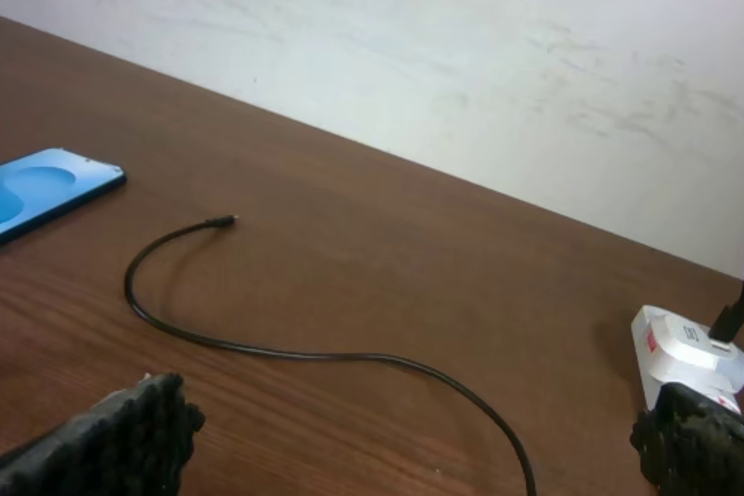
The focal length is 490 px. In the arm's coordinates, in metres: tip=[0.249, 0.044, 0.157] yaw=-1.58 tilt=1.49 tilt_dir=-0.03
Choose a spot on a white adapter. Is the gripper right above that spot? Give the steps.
White adapter: pixel (683, 358)
Spot straight below the gripper: below the picture
Gap right in the picture ≈ 0.220 m
Gap up in the picture ≈ 0.187 m
Picture right, in the arm's axes = (cos(yaw), sin(yaw)) = (cos(-1.58), sin(-1.58)) = (-0.009, -1.000)
Picture up, in the arm's axes = (-sin(yaw), cos(yaw)) = (1.000, -0.009)
Move = gap right · picture right + gap up · picture up = 0.220 · (-0.009, -1.000) + 0.187 · (1.000, -0.009) = (0.185, -0.222) m
Goal = tip + move = (0.249, 0.044) + (0.185, -0.222) = (0.434, -0.178) m
Distance to move = √(0.185² + (-0.222)²) = 0.289 m
Lined up (within 0.02 m)? 0.289 ≥ 0.02, so no
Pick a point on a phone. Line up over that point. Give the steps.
Phone: pixel (24, 193)
Spot straight below the gripper: below the picture
Gap right in the picture ≈ -0.272 m
Gap up in the picture ≈ 0.263 m
Picture right, in the arm's axes = (cos(yaw), sin(yaw)) = (cos(-1.58), sin(-1.58)) = (-0.009, -1.000)
Picture up, in the arm's axes = (-sin(yaw), cos(yaw)) = (1.000, -0.009)
Move = gap right · picture right + gap up · picture up = -0.272 · (-0.009, -1.000) + 0.263 · (1.000, -0.009) = (0.265, 0.270) m
Goal = tip + move = (0.249, 0.044) + (0.265, 0.270) = (0.514, 0.314) m
Distance to move = √(0.265² + 0.270²) = 0.378 m
Lined up to begin with (within 0.02 m)? 0.378 ≥ 0.02, so no
